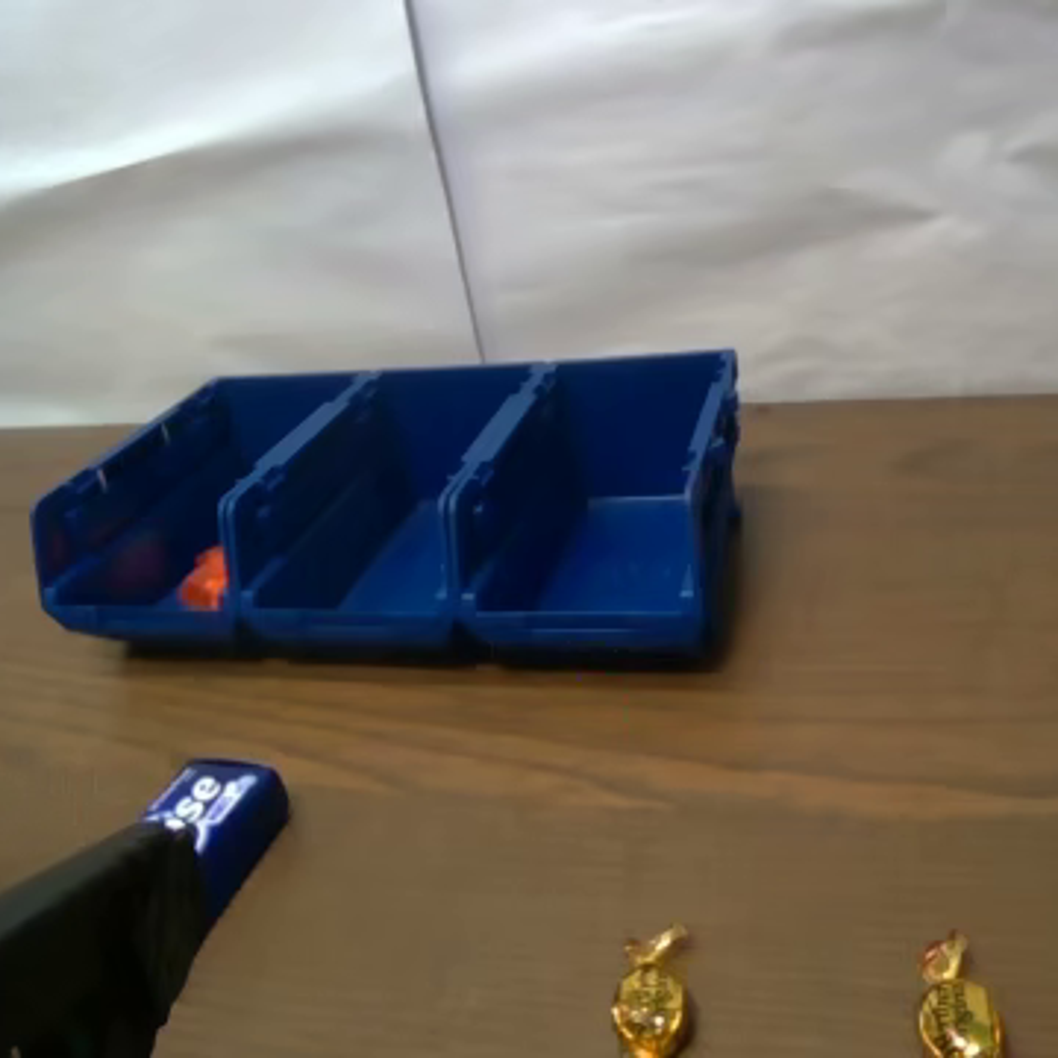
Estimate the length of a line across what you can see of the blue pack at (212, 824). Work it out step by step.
True size: about 3.9 cm
Opposite edges: (166, 792), (260, 858)
Apparent size = sqrt((260 - 166)^2 + (858 - 792)^2) = 115 px
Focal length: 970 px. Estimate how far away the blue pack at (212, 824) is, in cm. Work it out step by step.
Distance = focal length * true size / apparent size = 970 * 3.9 / 115 = 32.9 cm
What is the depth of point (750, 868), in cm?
30.6
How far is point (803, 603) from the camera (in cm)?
42.6
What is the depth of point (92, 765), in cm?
38.8
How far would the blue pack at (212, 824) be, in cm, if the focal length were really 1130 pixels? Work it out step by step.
Distance = focal length * true size / apparent size = 1130 * 3.9 / 115 = 38.3 cm
